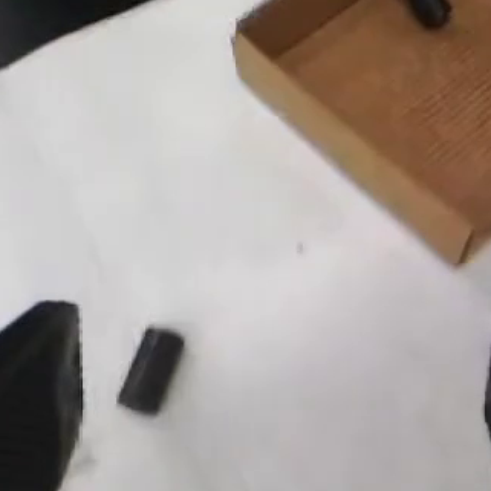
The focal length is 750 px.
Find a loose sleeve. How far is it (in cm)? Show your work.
Position in the image: (152, 367)
Edge pixels: (135, 412), (170, 329)
Apparent size = √((170 - 135)² + (412 - 329)²) = 90 px
Physical size ≈ 3.5 cm
Distance from the camera = focal length · physical size / apparent size = 750 · 3.5 / 90 = 29.2 cm
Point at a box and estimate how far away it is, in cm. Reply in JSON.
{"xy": [340, 150], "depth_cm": 35.4}
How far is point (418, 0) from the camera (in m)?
0.406
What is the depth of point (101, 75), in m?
0.410
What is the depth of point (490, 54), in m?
0.411
